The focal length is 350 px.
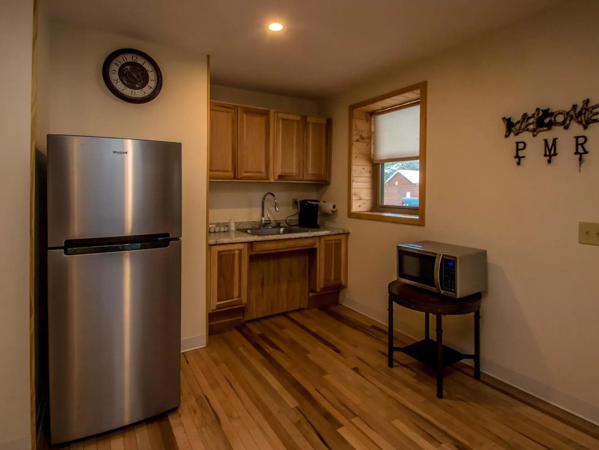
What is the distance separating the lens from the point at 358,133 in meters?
3.72

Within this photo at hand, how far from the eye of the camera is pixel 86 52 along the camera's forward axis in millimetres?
2397

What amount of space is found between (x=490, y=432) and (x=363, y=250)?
1983 millimetres

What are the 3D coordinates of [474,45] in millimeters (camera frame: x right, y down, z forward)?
(1274, -1305, 2522)

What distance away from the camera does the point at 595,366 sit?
198 centimetres

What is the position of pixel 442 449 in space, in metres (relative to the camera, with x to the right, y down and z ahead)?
(0.74, 1.16, 1.79)

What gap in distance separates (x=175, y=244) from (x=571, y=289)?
7.78 ft

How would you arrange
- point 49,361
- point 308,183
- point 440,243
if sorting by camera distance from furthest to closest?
1. point 308,183
2. point 440,243
3. point 49,361

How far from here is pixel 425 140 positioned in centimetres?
293

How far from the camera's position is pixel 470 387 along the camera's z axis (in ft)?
7.77

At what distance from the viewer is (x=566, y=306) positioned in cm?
210

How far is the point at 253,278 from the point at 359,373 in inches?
56.9

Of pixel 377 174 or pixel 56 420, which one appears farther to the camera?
pixel 377 174

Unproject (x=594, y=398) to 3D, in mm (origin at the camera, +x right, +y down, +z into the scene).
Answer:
(1689, 992, 1991)

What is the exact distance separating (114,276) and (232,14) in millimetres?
1747

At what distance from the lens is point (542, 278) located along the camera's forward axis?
2.21 meters

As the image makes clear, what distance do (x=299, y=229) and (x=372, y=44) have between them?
6.55ft

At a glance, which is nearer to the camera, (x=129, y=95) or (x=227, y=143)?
(x=129, y=95)

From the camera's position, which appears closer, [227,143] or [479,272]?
[479,272]

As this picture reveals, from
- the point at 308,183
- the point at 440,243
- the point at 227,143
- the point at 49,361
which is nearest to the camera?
the point at 49,361

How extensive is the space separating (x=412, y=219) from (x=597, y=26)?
1685 mm

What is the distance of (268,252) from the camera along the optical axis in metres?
3.41

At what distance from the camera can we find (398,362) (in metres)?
2.70
